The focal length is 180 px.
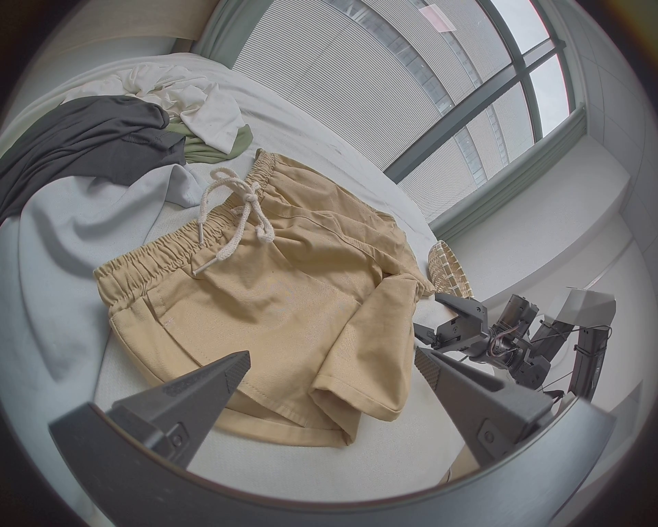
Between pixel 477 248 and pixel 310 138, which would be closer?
pixel 310 138

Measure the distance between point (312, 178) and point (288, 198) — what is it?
0.076 metres

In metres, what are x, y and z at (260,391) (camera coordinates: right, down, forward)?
(-0.046, 0.087, 0.100)

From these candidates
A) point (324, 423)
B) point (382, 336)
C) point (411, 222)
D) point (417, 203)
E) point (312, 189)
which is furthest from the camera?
point (417, 203)

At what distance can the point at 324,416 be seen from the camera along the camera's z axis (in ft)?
0.411

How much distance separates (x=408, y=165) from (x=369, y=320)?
4.595 feet

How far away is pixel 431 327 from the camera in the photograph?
0.352 meters

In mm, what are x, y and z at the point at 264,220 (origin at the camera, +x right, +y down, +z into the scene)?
(-63, -42, 163)

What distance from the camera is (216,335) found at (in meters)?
0.113

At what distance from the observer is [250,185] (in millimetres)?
174

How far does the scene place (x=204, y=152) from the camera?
0.187m

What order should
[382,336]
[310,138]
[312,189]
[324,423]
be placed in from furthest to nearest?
[310,138] > [312,189] > [382,336] > [324,423]

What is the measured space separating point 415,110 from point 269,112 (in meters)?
1.165

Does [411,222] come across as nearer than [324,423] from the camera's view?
No

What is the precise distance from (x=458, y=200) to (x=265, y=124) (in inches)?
73.56

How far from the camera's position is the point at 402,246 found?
1.261ft

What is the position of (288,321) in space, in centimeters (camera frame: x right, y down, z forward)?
(-3.8, 5.4, 16.0)

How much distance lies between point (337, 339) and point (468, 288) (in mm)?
673

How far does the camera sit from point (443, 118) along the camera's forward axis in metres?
0.954

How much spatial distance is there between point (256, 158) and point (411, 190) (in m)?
1.461

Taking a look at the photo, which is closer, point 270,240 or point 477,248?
point 270,240

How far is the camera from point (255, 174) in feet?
0.684

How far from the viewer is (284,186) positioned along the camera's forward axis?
226 millimetres
